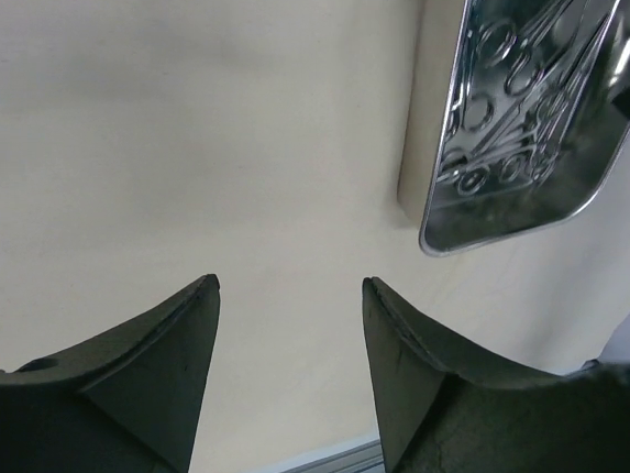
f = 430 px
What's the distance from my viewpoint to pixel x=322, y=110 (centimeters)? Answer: About 25.5 cm
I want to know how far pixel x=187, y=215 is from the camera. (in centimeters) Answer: About 24.8 cm
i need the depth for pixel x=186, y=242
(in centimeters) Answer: About 25.7 cm
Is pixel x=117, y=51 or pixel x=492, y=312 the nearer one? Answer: Pixel x=117, y=51
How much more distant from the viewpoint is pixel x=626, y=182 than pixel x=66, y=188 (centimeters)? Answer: About 28.9 cm
